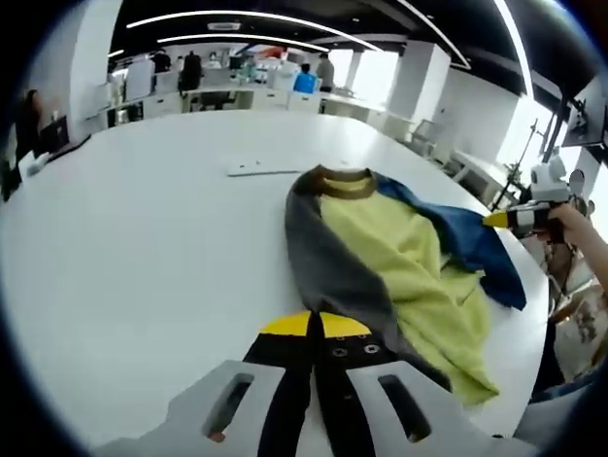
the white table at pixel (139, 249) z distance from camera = 18.0 cm.
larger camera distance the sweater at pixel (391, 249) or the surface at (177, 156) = The surface at (177, 156).
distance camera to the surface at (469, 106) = 279.7 cm.
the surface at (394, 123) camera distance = 278.3 cm.
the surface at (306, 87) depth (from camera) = 207.9 cm.
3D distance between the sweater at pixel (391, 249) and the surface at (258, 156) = 31.8 cm.
